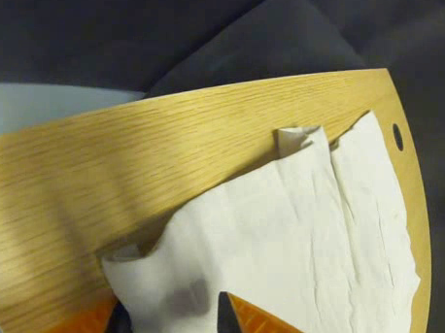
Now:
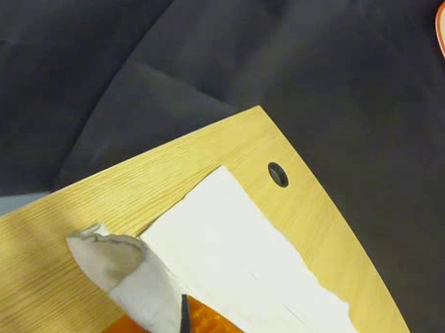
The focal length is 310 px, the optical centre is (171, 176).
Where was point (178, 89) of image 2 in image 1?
[324, 28]
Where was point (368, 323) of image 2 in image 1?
[412, 306]
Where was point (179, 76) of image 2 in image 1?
[331, 17]
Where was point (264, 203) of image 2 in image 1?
[391, 157]
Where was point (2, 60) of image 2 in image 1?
out of view
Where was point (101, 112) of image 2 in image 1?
[241, 27]
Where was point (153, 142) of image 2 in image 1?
[279, 71]
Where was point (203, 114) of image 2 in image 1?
[336, 58]
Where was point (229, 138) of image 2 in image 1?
[371, 90]
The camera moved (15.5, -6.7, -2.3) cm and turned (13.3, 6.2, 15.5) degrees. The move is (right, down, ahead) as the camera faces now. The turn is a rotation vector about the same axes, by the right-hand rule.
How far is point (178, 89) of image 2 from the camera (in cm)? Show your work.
In image 1: (324, 28)
Lens distortion: too large to triangulate
Depth ≈ 63.6 cm
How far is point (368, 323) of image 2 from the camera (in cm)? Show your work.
In image 1: (412, 306)
Lens distortion: too large to triangulate
Depth ≈ 50.1 cm
